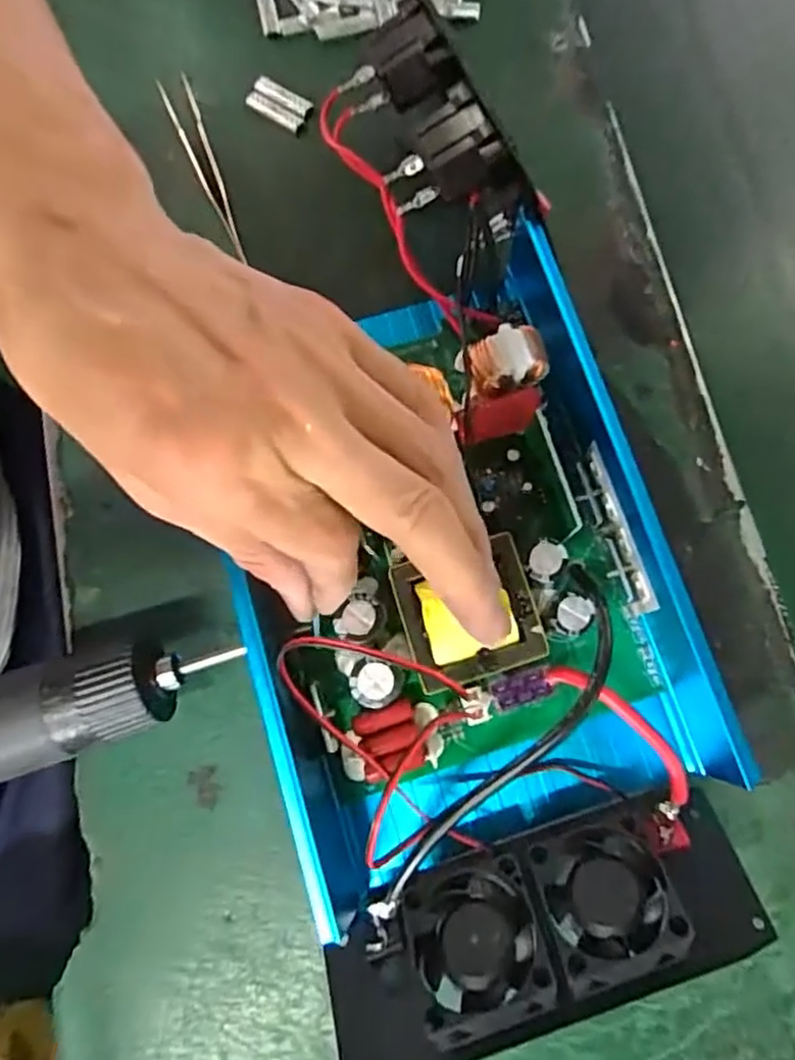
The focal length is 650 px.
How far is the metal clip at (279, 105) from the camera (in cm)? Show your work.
Edge pixels: (250, 89), (307, 121)
Real span ≈ 3.1 cm
Apparent span = √((307 − 250)² + (121 − 89)²) = 65 px
Distance from the camera = focal length × real span ÷ apparent span = 650 × 3.1 ÷ 65 = 31.0 cm
